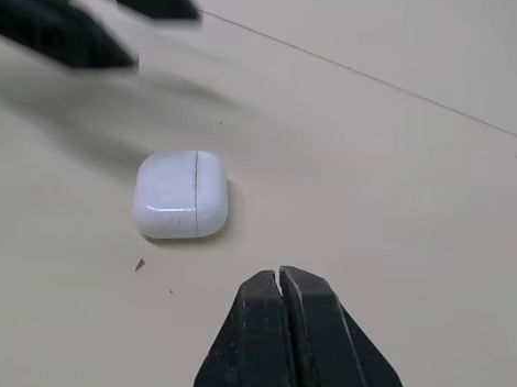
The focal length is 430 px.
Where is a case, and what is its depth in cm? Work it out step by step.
Location: (182, 195)
Edges: (133, 195), (228, 195)
Size in the image = 228 − 133 = 95 px
Physical size ≈ 4.3 cm
Depth = focal length × physical size ÷ size in the image = 430 × 4.3 ÷ 95 = 19.5 cm
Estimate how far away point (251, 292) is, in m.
0.079
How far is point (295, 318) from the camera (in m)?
0.071
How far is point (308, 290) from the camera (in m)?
0.077
